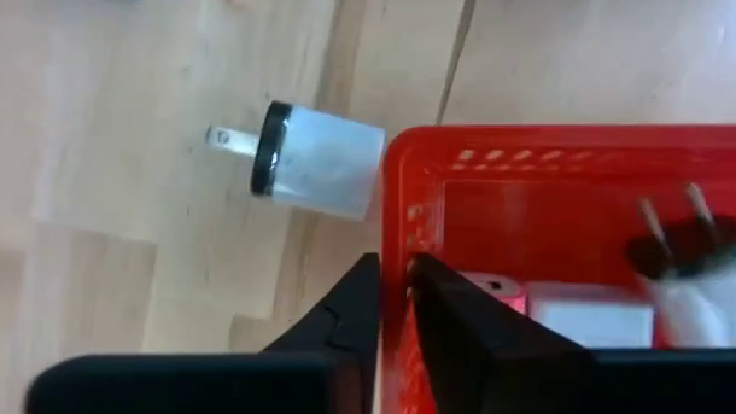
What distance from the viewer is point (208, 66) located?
0.439 ft

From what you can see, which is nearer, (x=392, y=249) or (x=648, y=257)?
(x=392, y=249)

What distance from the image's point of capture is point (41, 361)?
141 mm

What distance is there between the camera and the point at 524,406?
0.05 metres

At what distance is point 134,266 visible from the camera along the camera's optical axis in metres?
0.14

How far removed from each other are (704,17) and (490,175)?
106 mm

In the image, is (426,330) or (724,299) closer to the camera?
(426,330)

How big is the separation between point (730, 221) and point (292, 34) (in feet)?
0.52

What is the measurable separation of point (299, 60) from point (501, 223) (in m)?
0.09

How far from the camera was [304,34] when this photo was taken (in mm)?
135

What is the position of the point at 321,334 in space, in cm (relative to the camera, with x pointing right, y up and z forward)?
(-0.7, -2.0, 6.3)

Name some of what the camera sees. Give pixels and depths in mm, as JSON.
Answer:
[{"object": "dark plug", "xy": [681, 239], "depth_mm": 129}, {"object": "white charger plug", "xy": [314, 146], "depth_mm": 111}]

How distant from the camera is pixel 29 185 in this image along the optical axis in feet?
0.44

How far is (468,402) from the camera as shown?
0.214 feet

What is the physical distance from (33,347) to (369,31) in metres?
0.17

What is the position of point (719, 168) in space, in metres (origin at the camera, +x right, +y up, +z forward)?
(0.109, 0.012, 0.121)

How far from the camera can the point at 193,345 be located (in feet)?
0.48
